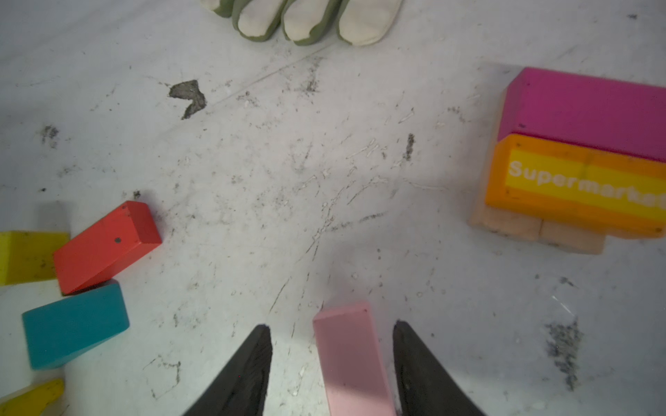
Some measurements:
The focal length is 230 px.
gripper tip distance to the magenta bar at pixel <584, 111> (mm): 138
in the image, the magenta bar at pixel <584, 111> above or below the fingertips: above
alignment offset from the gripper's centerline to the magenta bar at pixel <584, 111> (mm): right 108, up 75
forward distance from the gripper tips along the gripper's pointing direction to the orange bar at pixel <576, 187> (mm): 24
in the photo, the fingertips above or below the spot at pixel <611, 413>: above
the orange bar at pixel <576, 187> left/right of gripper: right
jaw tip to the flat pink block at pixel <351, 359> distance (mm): 27
